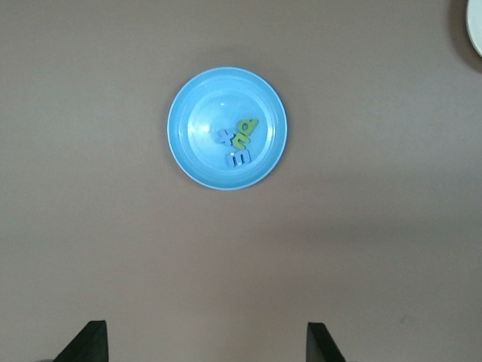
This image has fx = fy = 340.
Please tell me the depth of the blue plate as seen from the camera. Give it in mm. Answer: 579 mm
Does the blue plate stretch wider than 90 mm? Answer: yes
